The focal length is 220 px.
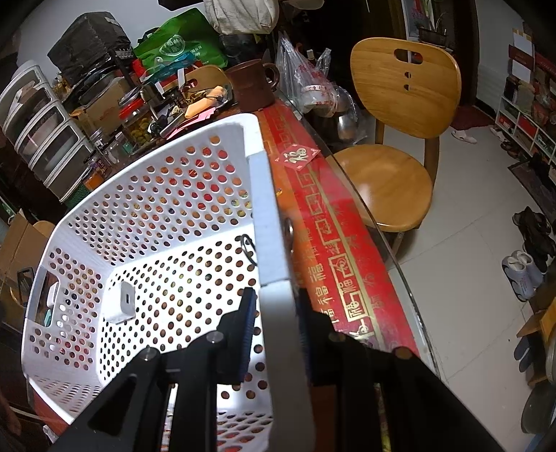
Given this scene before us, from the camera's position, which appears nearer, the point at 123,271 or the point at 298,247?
the point at 298,247

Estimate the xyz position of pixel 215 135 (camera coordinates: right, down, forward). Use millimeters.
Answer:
(-50, -74, 164)

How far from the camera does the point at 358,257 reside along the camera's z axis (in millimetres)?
198

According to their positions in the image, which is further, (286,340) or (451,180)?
(451,180)

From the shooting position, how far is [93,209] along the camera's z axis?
7.73 inches

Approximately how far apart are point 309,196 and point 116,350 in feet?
1.022

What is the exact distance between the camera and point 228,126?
0.514 feet

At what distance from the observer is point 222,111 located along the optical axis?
525 millimetres

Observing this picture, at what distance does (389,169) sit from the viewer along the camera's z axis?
0.743m

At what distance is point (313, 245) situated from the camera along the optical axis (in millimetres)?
219

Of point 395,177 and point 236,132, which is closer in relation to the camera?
point 236,132

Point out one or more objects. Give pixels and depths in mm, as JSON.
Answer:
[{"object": "wooden chair", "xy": [398, 140], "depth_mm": 1326}, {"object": "white charger block", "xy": [119, 302], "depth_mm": 202}]

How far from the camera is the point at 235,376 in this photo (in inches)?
2.50

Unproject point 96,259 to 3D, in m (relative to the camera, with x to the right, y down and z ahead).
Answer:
(-0.269, 0.046, 0.244)

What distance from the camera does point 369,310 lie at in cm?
16.7

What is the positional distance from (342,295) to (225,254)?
0.124 metres

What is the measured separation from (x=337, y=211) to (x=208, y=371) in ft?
0.683

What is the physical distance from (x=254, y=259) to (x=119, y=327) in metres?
0.201
